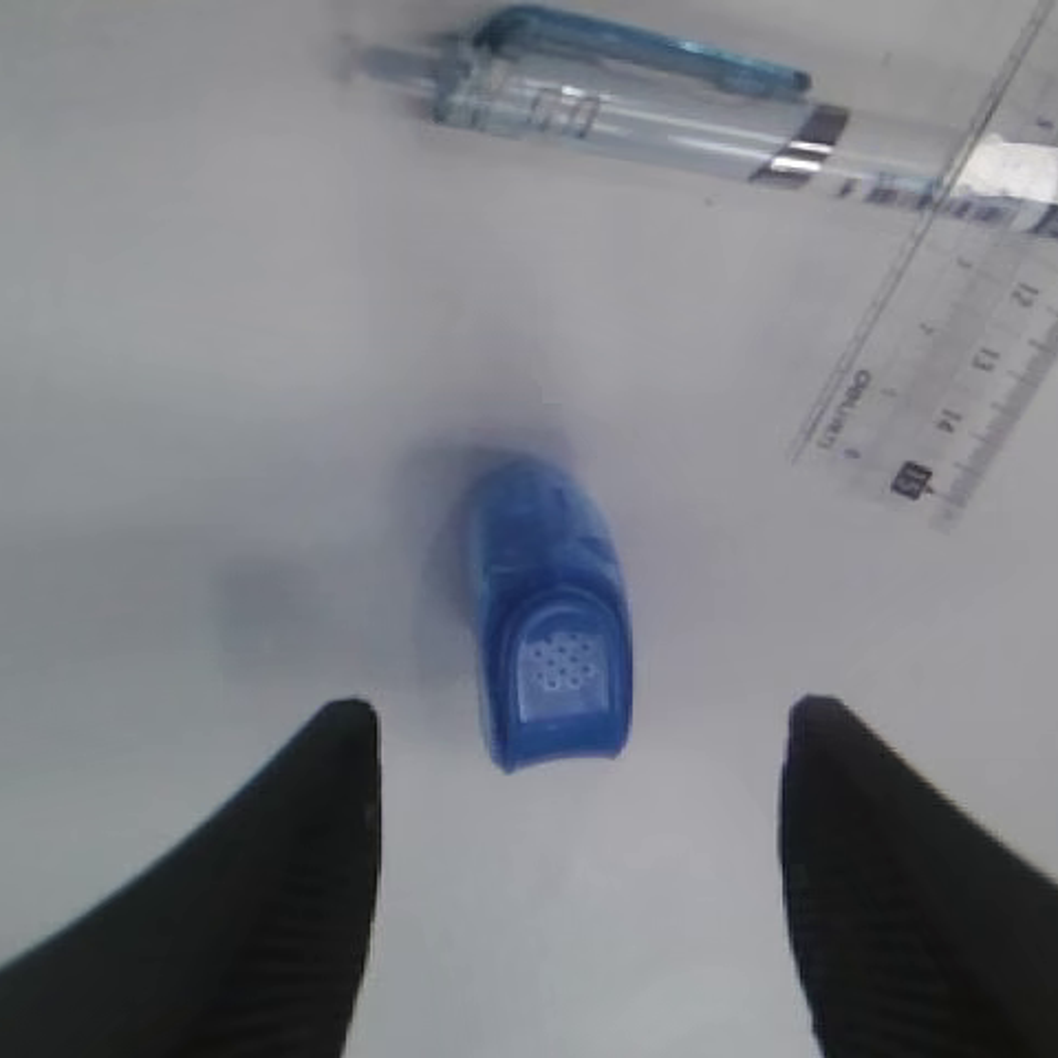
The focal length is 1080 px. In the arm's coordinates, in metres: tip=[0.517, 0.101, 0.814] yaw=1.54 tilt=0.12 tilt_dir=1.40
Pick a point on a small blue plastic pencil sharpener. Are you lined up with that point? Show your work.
Small blue plastic pencil sharpener: at (545, 640)
Where the gripper would land: (568, 702)
Gap right in the picture ≈ -0.002 m
Gap up in the picture ≈ 0.010 m
Picture right, in the arm's axes = (cos(yaw), sin(yaw)) = (cos(1.54), sin(1.54)) = (0.031, 1.000)
Picture up, in the arm's axes = (-sin(yaw), cos(yaw)) = (-1.000, 0.031)
Move = gap right · picture right + gap up · picture up = -0.002 · (0.031, 1.000) + 0.010 · (-1.000, 0.031) = (-0.010, -0.002) m
New position = tip + move = (0.517, 0.101) + (-0.010, -0.002) = (0.507, 0.099) m
Length of the move = √((-0.010)² + (-0.002)²) = 0.010 m
Lined up (within 0.02 m)? 0.010 < 0.02, so yes
